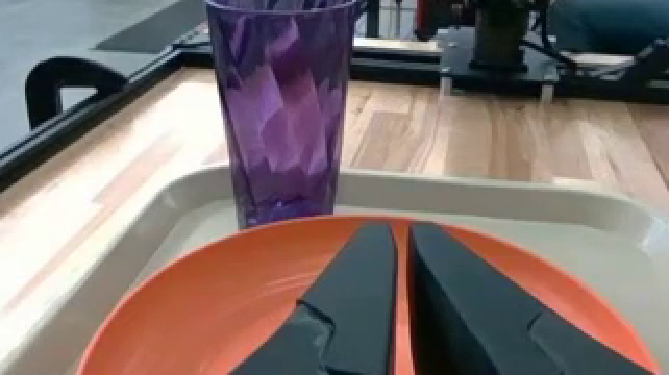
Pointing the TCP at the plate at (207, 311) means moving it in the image down.
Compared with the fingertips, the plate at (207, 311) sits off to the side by 8.3 cm left.
